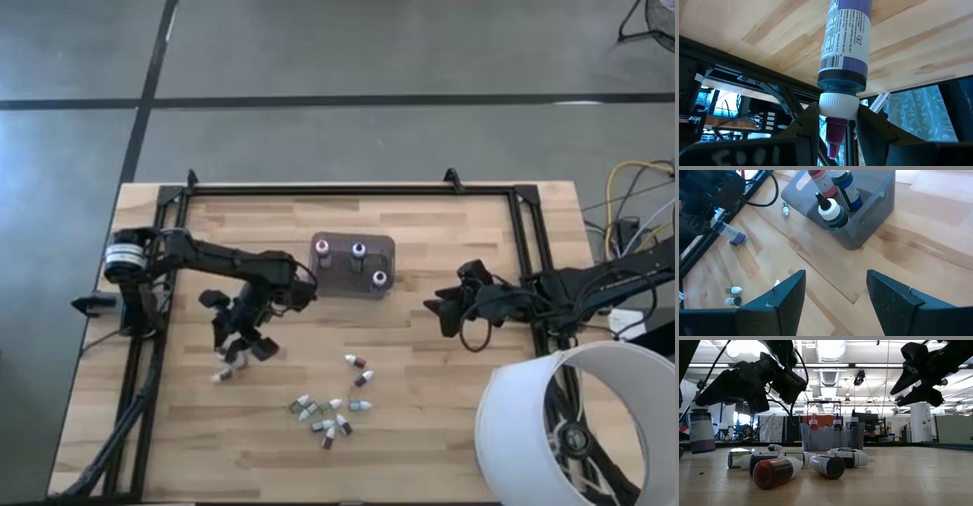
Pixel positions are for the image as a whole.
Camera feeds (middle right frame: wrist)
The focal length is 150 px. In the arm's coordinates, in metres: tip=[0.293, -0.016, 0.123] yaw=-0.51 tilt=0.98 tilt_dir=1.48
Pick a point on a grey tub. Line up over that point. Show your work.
Grey tub: at (853, 220)
Where the gripper would land: (882, 304)
Error right in the image ≈ -0.003 m
Error up in the image ≈ 0.098 m
Image right, in the arm's axes = (cos(yaw), sin(yaw)) = (cos(-0.51), sin(-0.51)) = (0.873, -0.488)
Image up, in the arm's axes = (-sin(yaw), cos(yaw)) = (0.488, 0.873)
Move = error right × image right + error up × image up = -0.003 × (0.873, -0.488) + 0.098 × (0.488, 0.873) = (0.045, 0.087) m
Target = tip + move = (0.293, -0.016) + (0.045, 0.087) = (0.338, 0.071) m
Distance to move = √(0.045² + 0.087²) = 0.098 m
Lined up before the move (within 0.02 m)? 0.098 ≥ 0.02, so no
